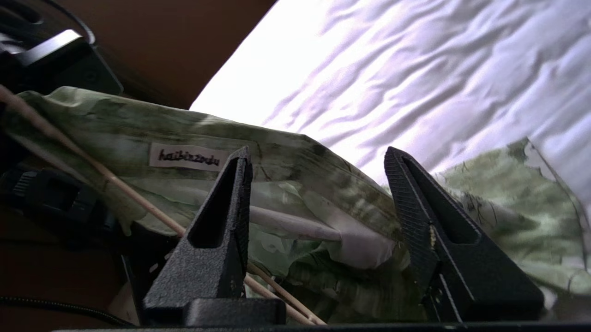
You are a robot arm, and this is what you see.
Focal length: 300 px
> Looking at this photo, what's the depth of the spot at (211,105)?
66.8 centimetres.
